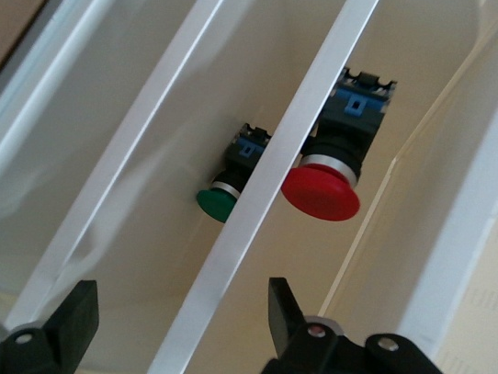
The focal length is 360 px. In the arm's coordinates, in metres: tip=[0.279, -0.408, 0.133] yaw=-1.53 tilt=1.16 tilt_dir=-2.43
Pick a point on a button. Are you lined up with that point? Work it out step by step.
Button: pixel (325, 184)
Where the gripper would land if lowered vertically: (109, 238)
Gap right in the image ≈ 0.071 m
Gap up in the image ≈ 0.028 m
Image right, in the arm's axes = (cos(yaw), sin(yaw)) = (cos(-1.53), sin(-1.53)) = (0.041, -0.999)
Image up, in the arm's axes = (-sin(yaw), cos(yaw)) = (0.999, 0.041)
Move = gap right × image right + gap up × image up = 0.071 × (0.041, -0.999) + 0.028 × (0.999, 0.041) = (0.031, -0.070) m
Target = tip + move = (0.279, -0.408) + (0.031, -0.070) = (0.310, -0.478) m
Length of the move = √(0.031² + (-0.070)²) = 0.077 m
Lined up (within 0.02 m)? 0.077 ≥ 0.02, so no
